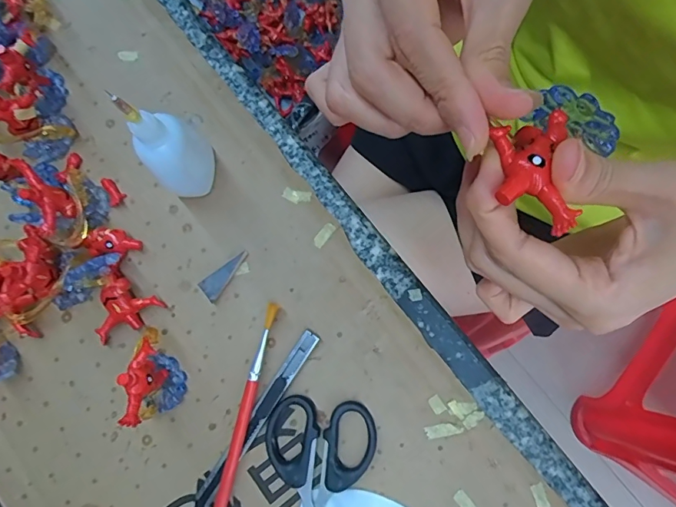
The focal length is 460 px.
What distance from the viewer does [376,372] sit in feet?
0.984

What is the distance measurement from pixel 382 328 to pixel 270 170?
0.451 feet

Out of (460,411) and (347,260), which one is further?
(347,260)

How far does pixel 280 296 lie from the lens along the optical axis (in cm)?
31.8

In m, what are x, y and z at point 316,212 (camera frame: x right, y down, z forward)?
(-0.014, -0.029, 0.329)

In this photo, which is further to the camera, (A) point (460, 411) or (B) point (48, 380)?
(B) point (48, 380)

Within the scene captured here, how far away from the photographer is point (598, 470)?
102.8cm

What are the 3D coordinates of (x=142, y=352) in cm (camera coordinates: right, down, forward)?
(-11.4, 5.9, 28.6)

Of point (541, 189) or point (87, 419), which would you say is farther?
point (87, 419)

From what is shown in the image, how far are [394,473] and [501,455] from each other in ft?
0.225

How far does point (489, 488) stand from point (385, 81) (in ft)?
0.826

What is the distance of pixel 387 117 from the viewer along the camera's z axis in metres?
0.177

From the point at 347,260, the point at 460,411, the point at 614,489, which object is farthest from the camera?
the point at 614,489

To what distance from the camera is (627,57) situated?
243 millimetres

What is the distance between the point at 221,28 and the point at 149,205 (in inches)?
14.83

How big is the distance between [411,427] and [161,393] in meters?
0.162

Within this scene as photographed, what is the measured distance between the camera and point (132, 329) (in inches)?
12.68

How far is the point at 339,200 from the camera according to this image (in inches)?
13.22

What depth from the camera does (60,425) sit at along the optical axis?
321 millimetres

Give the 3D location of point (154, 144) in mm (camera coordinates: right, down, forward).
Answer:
(-104, -63, 278)

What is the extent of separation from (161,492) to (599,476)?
1083 millimetres

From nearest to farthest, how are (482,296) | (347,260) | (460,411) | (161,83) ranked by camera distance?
1. (482,296)
2. (460,411)
3. (347,260)
4. (161,83)

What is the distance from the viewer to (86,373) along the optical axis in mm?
326
